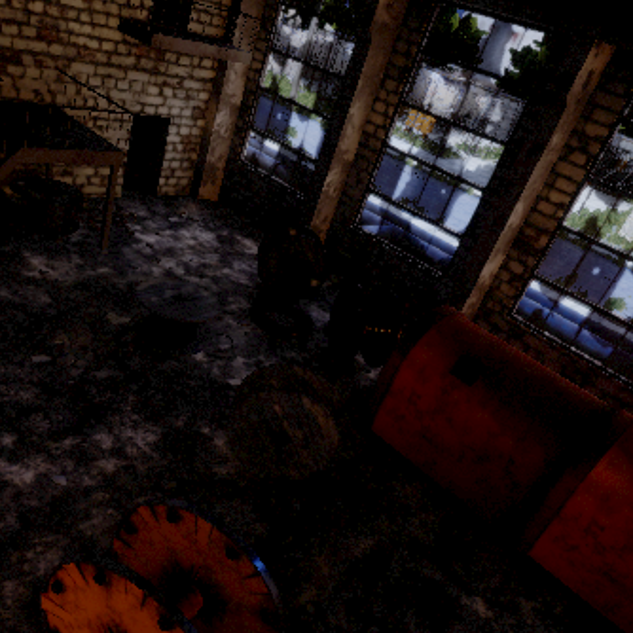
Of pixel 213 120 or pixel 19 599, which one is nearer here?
pixel 19 599

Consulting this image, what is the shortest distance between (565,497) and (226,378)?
5517 millimetres

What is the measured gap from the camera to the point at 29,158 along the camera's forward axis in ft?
36.1

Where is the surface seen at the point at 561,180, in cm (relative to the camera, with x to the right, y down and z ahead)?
(462, -254, 1252)

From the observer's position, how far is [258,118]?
34.6 m

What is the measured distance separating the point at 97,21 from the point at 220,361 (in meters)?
8.64

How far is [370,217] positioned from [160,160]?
6.54m

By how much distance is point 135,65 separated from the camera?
15.0 meters

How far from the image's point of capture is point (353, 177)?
15528 millimetres

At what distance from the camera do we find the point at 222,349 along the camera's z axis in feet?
36.9

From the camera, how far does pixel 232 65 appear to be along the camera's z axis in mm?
16715

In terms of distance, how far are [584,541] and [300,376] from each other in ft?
14.5

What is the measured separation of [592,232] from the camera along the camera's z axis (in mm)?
33074

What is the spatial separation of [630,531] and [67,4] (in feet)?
46.8

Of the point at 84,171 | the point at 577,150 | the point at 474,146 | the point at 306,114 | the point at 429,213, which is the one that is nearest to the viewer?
the point at 577,150

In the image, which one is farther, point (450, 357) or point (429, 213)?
point (429, 213)

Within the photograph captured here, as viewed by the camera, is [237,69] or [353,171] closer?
[353,171]

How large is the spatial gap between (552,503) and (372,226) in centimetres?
1115

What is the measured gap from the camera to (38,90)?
533 inches

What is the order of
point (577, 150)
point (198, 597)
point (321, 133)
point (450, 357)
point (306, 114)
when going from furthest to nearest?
point (306, 114), point (321, 133), point (577, 150), point (450, 357), point (198, 597)

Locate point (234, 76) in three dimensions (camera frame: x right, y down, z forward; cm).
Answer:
(-234, -646, 1695)

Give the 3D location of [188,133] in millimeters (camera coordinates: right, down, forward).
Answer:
(-3679, -5085, 17235)

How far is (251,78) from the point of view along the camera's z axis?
56.5ft
